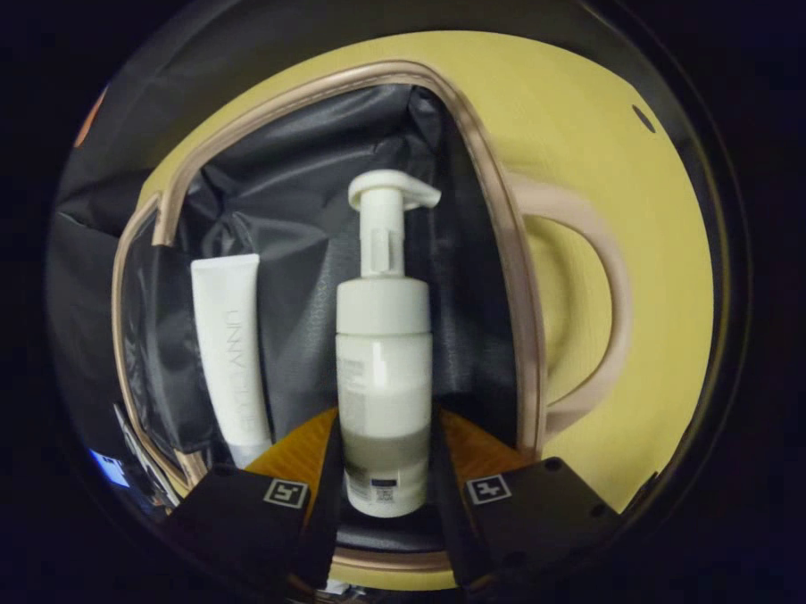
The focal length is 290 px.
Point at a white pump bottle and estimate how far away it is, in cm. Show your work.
Location: (384, 354)
Edges: (335, 341), (432, 345)
Apparent size = sqrt((432 - 335)^2 + (345 - 341)^2) = 97 px
Physical size: about 3.8 cm
Distance from the camera = focal length * physical size / apparent size = 290 * 3.8 / 97 = 11.4 cm
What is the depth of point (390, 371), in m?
0.103
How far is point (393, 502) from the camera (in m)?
0.100
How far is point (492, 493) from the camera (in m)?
0.062
